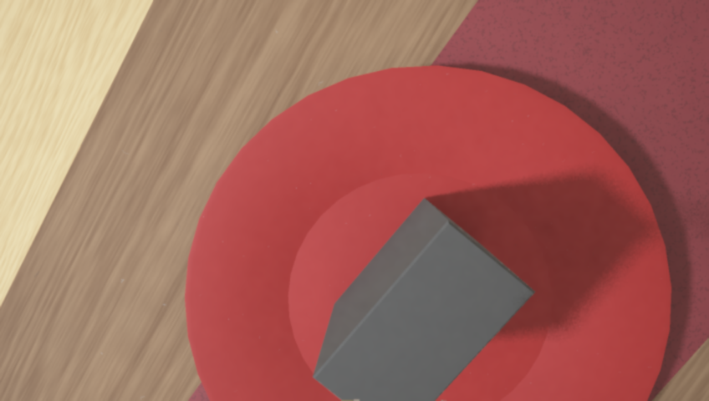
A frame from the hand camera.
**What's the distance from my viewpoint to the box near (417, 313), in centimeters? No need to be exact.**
about 15 centimeters

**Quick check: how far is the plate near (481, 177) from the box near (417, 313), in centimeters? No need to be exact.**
about 10 centimeters

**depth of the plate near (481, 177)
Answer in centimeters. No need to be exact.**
about 22 centimeters

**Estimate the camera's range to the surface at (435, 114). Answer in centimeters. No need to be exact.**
about 21 centimeters

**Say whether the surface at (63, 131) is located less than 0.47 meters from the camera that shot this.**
no

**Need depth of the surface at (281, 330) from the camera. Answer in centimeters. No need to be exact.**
about 24 centimeters

